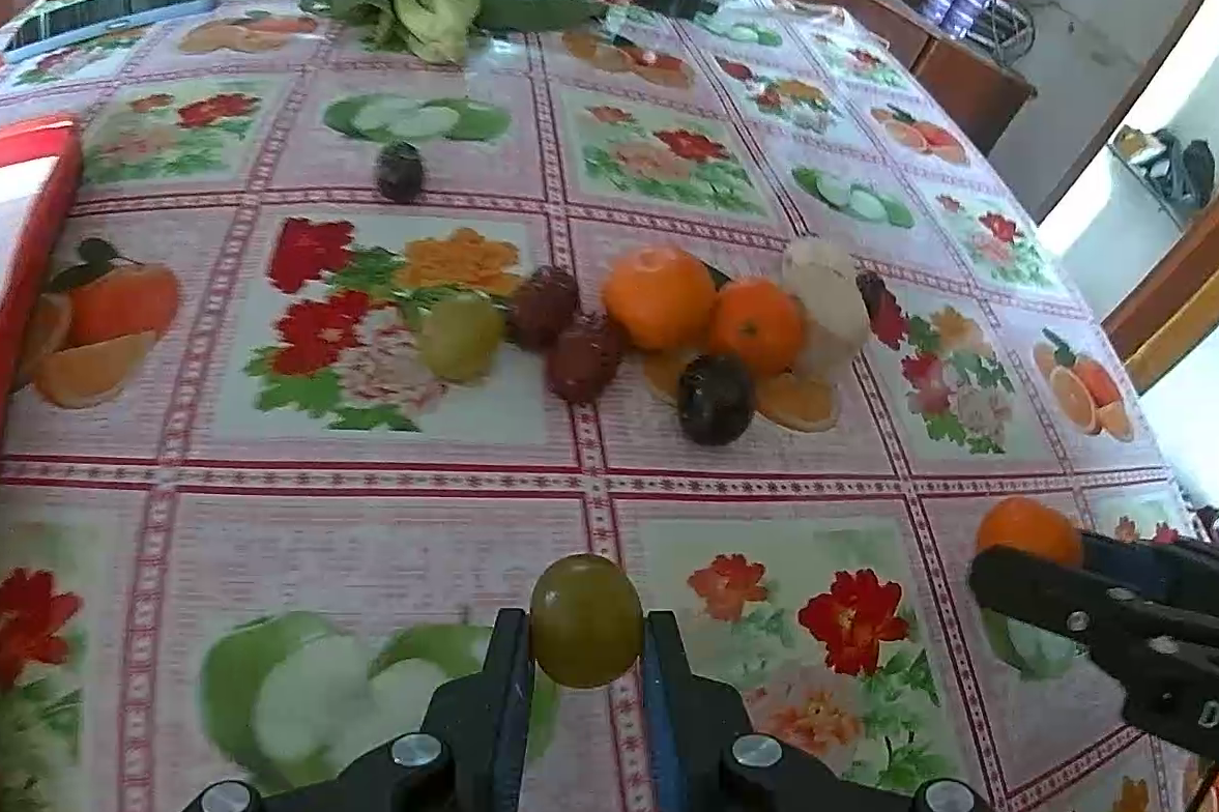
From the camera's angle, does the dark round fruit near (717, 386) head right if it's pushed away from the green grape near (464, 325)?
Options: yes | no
yes
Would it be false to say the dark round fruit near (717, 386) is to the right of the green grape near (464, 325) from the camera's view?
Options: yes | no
no
